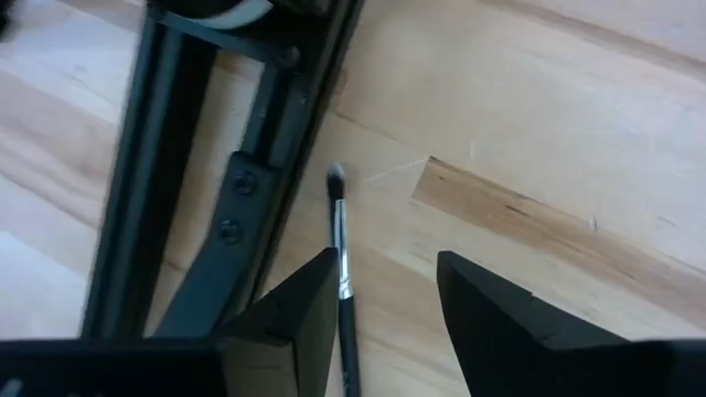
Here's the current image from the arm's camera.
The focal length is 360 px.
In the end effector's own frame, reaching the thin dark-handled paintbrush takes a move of 1.8 cm to the left, 1.5 cm up and 4.4 cm forward.
